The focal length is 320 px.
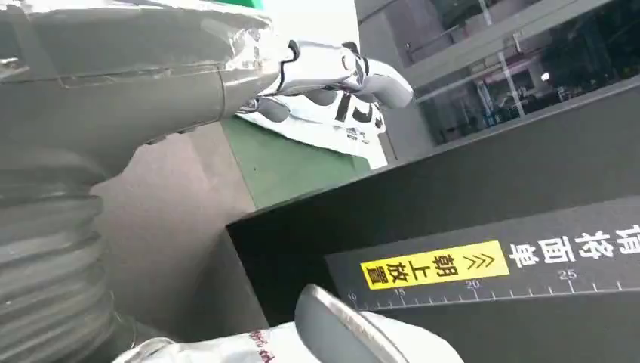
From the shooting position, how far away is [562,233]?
0.534ft

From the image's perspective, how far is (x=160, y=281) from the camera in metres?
0.231

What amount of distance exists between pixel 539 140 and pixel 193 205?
9.77 inches

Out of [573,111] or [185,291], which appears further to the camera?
[185,291]

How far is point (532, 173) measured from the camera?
16.3cm

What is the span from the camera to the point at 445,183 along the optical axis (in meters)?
0.186

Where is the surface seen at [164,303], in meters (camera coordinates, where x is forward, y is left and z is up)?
(0.229, 0.115, -0.086)

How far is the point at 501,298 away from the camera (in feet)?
0.609

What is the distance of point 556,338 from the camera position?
0.577ft

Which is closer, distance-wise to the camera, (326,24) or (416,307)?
(416,307)

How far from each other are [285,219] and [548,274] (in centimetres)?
17.4

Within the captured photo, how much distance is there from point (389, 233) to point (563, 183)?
0.099 meters

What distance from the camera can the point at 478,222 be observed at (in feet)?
0.596

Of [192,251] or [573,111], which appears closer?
[573,111]

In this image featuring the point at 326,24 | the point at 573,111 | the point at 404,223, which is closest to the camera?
the point at 573,111

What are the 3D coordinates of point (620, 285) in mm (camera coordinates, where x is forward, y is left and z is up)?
(156, -144, -50)

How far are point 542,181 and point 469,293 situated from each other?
78 millimetres

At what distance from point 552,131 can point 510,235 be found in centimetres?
5.8

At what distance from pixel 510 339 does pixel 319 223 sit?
139 millimetres

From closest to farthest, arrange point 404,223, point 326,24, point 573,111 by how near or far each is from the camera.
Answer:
1. point 573,111
2. point 404,223
3. point 326,24

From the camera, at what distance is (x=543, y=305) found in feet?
0.576

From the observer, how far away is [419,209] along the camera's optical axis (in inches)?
7.78

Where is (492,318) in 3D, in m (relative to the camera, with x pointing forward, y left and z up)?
(0.191, -0.100, -0.081)
